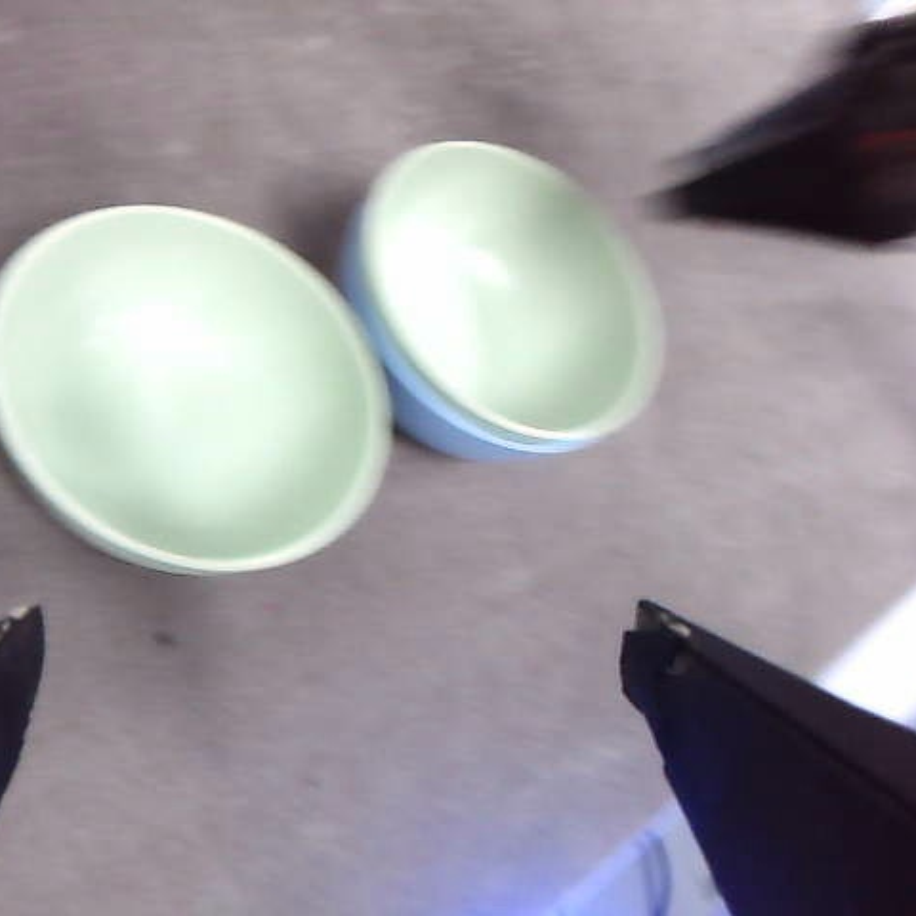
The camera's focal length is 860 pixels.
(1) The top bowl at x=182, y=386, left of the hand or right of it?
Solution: left
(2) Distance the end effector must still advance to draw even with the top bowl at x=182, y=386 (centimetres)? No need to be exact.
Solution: 23 centimeters
